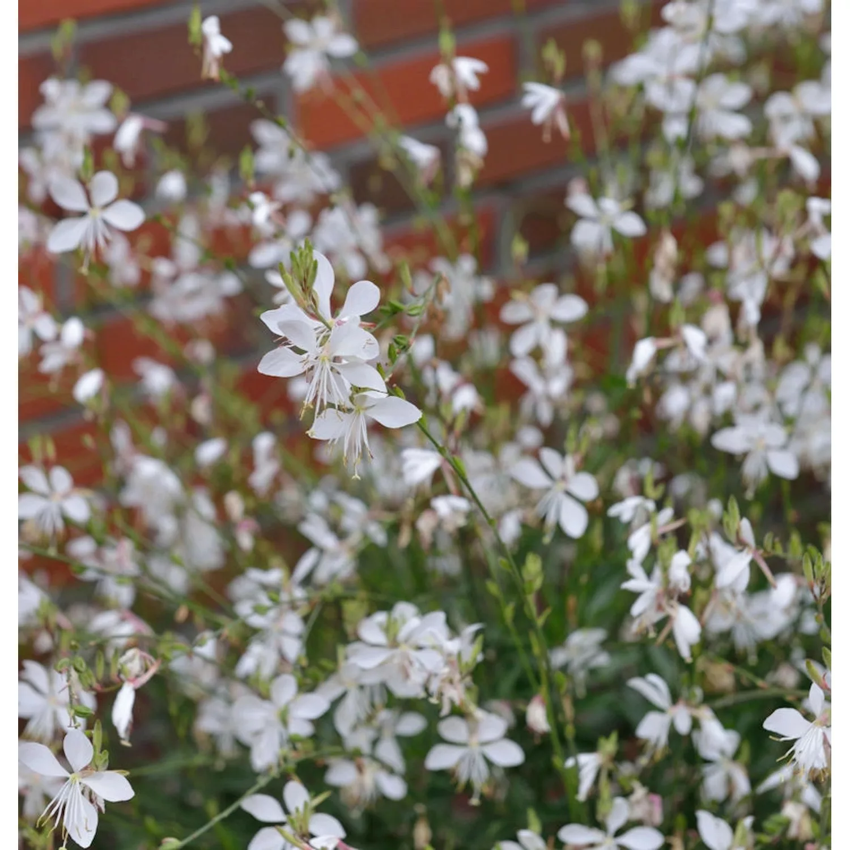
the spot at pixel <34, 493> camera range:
25 in
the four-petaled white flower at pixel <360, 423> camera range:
18 in
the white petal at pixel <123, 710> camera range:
21 in
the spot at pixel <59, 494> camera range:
25 in
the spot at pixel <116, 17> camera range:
31 in
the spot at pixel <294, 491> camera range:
30 in
